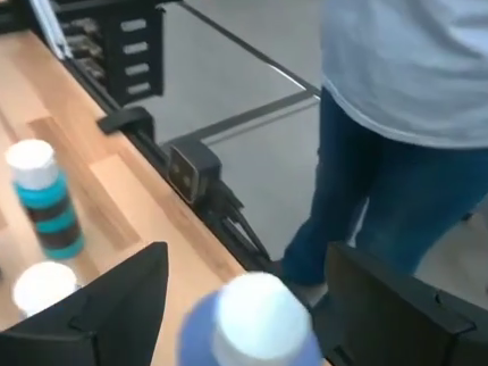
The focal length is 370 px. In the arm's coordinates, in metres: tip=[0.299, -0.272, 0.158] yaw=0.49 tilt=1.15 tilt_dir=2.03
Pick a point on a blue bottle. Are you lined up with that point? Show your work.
Blue bottle: at (246, 338)
Going straight down, the gripper lands: below the image
Gap right in the image ≈ -0.001 m
Gap up in the image ≈ -0.020 m (measured in the arm's xy plane; from this camera angle, the point appears above the landing spot)
Image right, in the arm's axes = (cos(yaw), sin(yaw)) = (cos(0.49), sin(0.49)) = (0.882, 0.471)
Image up, in the arm's axes = (-sin(yaw), cos(yaw)) = (-0.471, 0.882)
Move = gap right × image right + gap up × image up = -0.001 × (0.882, 0.471) + (-0.020) × (-0.471, 0.882) = (0.009, -0.018) m
Goal = tip + move = (0.299, -0.272) + (0.009, -0.018) = (0.308, -0.290) m
Distance to move = √(0.009² + (-0.018)²) = 0.02012 m
Lined up (within 0.02 m)? 0.02012 ≥ 0.02, so no
